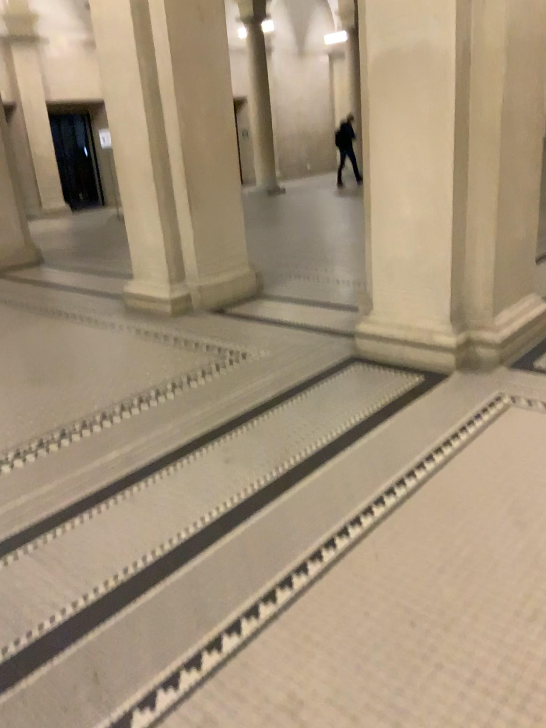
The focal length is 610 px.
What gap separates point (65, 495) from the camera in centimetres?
272

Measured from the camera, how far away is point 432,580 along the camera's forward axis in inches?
78.9

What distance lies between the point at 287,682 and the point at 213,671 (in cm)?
22

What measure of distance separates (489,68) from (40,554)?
321 cm

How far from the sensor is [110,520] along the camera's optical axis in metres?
2.50

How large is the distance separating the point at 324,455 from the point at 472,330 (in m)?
1.31

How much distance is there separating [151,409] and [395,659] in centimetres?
222

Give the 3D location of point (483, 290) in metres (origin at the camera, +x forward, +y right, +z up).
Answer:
(3.54, 1.23, 0.38)

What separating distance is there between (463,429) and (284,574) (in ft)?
4.39

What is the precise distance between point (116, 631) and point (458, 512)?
132 centimetres

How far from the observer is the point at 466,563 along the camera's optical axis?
2072 millimetres

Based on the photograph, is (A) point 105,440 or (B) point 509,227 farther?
(B) point 509,227

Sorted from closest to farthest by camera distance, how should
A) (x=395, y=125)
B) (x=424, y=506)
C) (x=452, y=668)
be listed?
(x=452, y=668)
(x=424, y=506)
(x=395, y=125)

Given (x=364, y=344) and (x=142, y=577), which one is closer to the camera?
(x=142, y=577)

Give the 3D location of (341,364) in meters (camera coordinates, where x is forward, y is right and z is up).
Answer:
(4.05, 0.46, -0.05)

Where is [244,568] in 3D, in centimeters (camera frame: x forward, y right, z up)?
(214, -10, -75)

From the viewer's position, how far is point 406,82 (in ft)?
10.9

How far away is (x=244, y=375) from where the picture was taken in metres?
3.99

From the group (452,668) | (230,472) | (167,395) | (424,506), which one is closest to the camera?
(452,668)

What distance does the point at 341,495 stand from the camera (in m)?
2.55

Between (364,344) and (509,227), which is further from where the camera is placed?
(364,344)

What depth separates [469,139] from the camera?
11.0 ft

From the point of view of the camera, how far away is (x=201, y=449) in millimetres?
3051
